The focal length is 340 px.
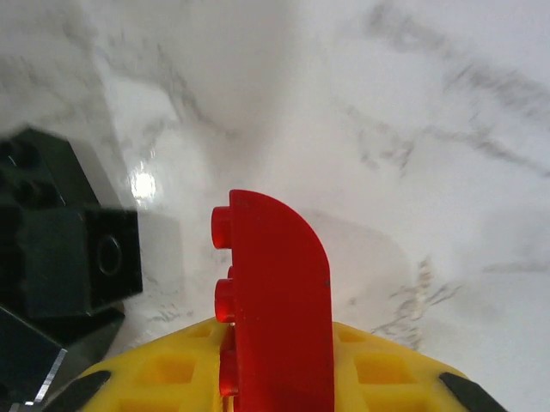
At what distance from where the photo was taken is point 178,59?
12.8 centimetres

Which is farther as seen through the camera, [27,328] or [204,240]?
[204,240]

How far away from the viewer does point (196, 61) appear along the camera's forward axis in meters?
0.127

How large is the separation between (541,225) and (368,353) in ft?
0.276

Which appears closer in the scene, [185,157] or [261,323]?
[261,323]

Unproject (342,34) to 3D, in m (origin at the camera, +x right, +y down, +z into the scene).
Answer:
(0.024, -0.063, 0.121)

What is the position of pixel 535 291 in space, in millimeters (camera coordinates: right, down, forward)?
(86, 27, 111)

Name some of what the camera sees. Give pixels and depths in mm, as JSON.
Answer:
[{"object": "red curved-top brick", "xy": [275, 300], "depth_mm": 65}]

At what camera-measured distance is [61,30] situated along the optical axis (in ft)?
0.438

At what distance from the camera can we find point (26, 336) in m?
0.094

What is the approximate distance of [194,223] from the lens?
0.407 ft

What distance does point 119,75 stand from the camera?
13.0 centimetres

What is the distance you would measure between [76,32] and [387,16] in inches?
4.70

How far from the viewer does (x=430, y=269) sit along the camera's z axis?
0.376 feet

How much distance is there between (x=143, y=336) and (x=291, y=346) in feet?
0.269

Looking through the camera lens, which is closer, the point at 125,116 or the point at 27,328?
the point at 27,328

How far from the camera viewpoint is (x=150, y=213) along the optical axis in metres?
0.126

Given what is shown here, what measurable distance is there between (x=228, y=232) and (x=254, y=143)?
0.200 feet
